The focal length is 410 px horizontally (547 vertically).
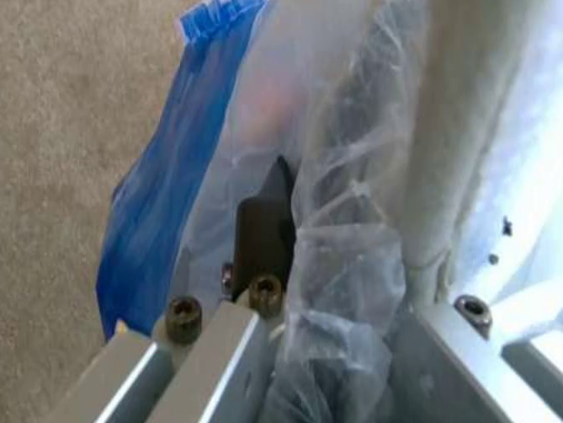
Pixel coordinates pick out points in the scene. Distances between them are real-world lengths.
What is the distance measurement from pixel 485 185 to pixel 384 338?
3.5 centimetres

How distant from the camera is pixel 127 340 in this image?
8.4 cm

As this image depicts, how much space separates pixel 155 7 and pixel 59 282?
30.5 cm

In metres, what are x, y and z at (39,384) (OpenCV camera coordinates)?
(-0.230, 0.123, 0.374)

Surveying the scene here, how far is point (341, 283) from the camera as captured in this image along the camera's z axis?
0.098 meters

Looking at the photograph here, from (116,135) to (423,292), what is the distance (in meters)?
0.440

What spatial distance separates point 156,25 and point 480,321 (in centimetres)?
53.6

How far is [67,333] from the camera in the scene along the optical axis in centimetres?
39.6

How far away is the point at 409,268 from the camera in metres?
0.102

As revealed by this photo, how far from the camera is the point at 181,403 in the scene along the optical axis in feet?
0.232

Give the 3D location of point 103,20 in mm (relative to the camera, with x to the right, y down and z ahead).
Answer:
(-224, -180, 493)

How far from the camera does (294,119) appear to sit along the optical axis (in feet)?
0.429

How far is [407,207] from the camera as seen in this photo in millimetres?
96

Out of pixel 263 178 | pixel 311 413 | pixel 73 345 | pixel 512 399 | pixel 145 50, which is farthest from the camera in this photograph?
pixel 145 50

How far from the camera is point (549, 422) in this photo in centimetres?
6.6

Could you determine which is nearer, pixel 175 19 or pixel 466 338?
pixel 466 338

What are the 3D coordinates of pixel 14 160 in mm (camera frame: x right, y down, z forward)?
(-274, -39, 399)

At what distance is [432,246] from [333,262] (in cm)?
2.4

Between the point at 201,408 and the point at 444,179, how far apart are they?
0.062 m

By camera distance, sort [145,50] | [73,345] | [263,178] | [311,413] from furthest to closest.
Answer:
[145,50], [73,345], [263,178], [311,413]

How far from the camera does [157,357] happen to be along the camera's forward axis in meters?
0.082

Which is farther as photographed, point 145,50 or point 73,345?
point 145,50

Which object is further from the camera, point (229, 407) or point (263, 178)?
point (263, 178)
